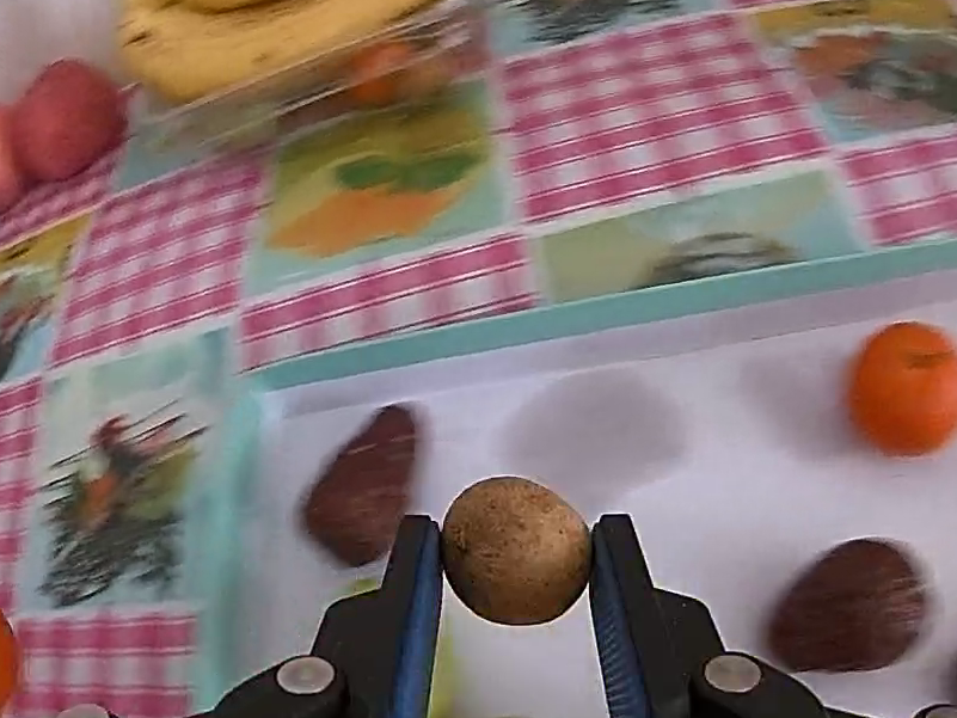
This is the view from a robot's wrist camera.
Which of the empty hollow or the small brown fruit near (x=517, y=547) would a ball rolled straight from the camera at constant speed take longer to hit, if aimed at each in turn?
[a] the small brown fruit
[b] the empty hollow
b

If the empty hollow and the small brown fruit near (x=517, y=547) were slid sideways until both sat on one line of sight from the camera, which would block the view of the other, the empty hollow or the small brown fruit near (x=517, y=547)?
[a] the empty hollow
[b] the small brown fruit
b

